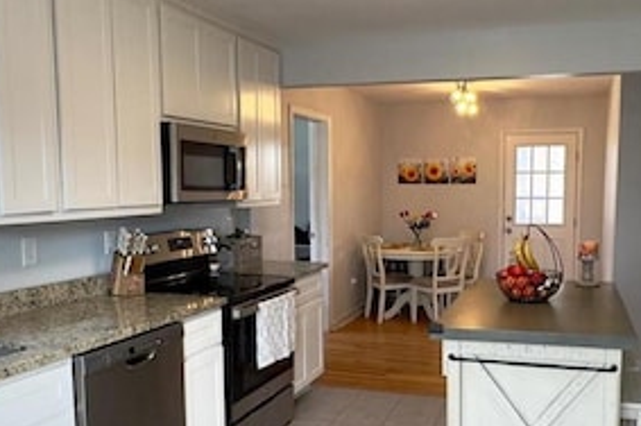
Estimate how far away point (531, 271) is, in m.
2.83
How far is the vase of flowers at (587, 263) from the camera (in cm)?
341.0
